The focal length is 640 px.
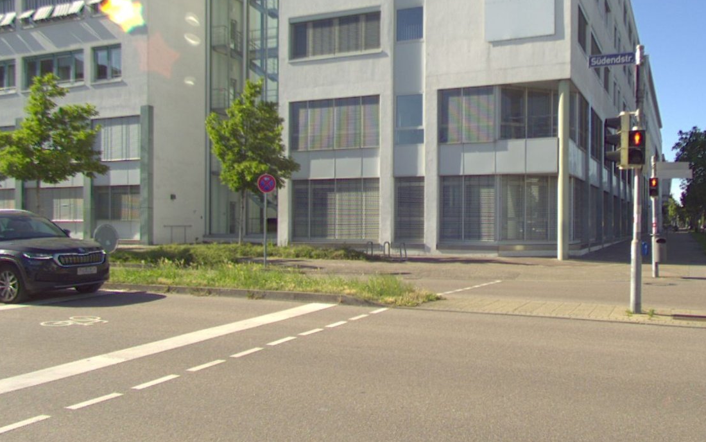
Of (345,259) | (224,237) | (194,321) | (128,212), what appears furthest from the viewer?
(224,237)

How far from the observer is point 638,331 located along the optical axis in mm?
8457

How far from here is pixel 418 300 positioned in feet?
37.9

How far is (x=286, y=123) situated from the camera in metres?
29.7

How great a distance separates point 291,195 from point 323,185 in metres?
1.93

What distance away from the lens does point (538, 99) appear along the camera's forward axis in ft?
94.6

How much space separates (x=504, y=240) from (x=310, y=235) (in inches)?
353

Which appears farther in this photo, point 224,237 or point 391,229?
point 224,237

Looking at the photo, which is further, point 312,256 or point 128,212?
point 128,212

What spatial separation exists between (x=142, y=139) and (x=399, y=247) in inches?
605

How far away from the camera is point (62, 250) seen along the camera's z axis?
40.6 feet

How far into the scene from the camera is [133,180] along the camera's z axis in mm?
34451

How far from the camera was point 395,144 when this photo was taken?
90.3 ft

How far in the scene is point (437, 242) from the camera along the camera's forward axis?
26290 mm

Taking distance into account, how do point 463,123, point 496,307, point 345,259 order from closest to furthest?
point 496,307 < point 345,259 < point 463,123

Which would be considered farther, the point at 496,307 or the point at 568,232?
the point at 568,232

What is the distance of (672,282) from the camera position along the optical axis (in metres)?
17.0

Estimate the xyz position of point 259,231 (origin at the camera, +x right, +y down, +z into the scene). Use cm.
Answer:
(-590, 68, 4200)

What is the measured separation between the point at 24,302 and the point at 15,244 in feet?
3.47

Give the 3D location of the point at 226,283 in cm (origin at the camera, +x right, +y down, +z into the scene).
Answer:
(-250, 121, 1309)

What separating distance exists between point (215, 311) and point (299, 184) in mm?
19345

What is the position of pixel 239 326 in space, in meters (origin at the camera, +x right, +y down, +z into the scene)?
(-1.61, 1.47, 9.40)

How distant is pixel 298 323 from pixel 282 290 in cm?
266
